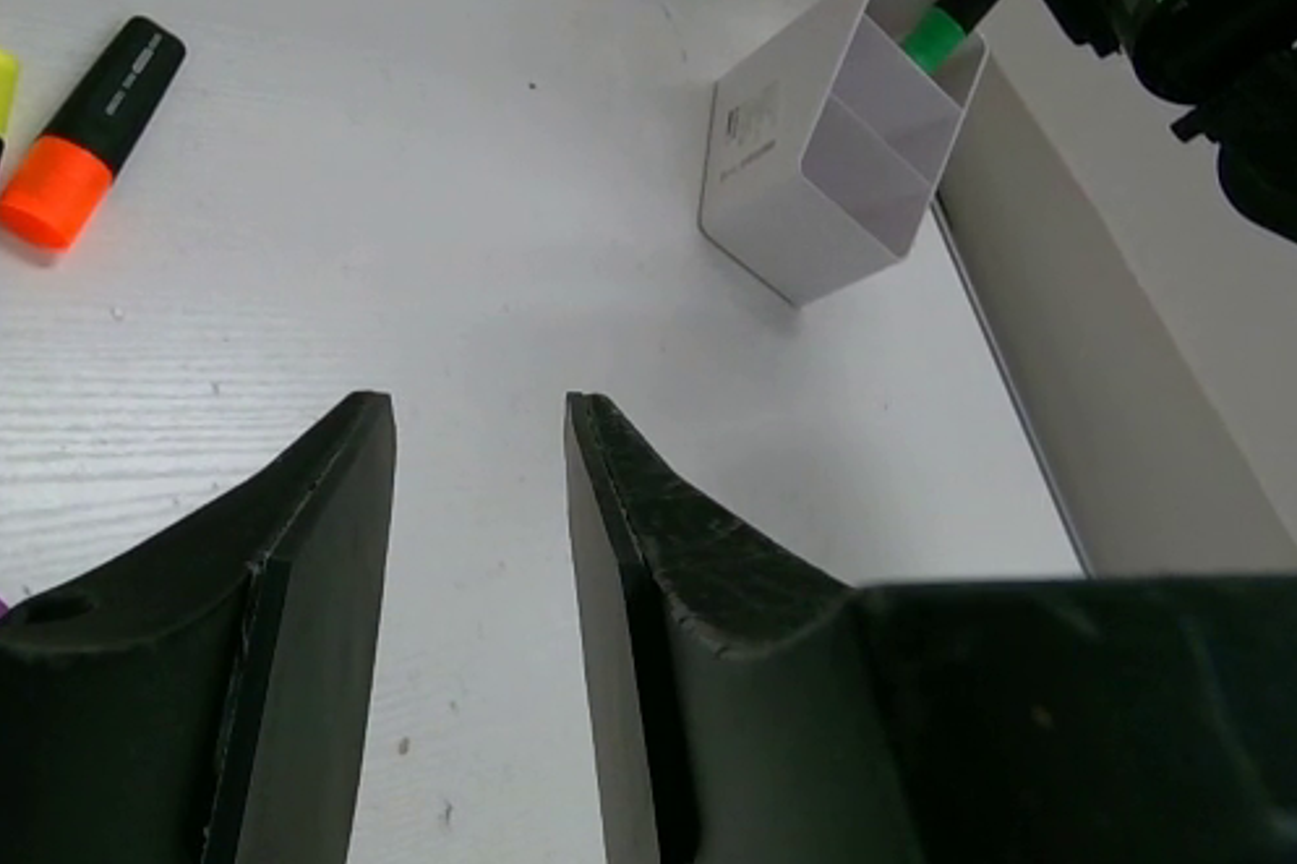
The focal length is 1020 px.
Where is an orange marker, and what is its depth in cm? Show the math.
Location: (87, 139)
Opposite edges: (59, 111), (126, 156)
Size in pixels = √((126 - 59)² + (156 - 111)²) = 81 px
Physical size ≈ 2.6 cm
Distance = focal length × physical size / size in pixels = 1020 × 2.6 / 81 = 32.7 cm
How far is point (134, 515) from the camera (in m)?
0.314
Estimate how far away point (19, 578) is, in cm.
28.7
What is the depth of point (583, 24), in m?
0.589
